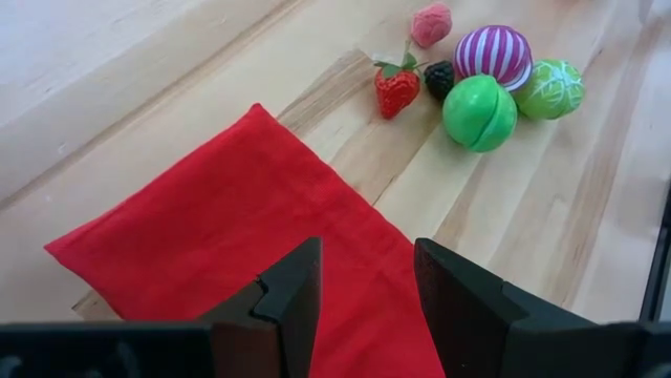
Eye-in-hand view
> Poking the dark berry @ (440, 76) so it moves away from the image's vertical centre line: right or left side? Return JSON.
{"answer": "left"}
> Nudging the dark berry @ (440, 76) sideways with fingers on its left side in the camera's view: away from the gripper or toward the gripper? Return JSON.
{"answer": "away from the gripper"}
